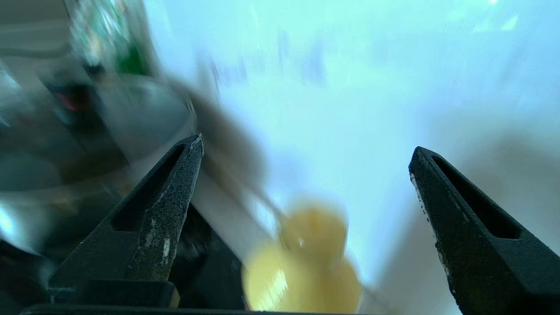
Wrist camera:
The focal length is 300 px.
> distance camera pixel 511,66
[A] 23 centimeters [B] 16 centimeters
[B]
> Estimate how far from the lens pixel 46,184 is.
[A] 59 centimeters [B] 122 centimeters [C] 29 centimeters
[C]
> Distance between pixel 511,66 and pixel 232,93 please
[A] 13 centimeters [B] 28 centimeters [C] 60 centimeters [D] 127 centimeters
[B]
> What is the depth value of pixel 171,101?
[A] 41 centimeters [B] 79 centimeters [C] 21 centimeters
[A]
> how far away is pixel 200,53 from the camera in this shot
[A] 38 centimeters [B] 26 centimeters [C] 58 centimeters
[A]
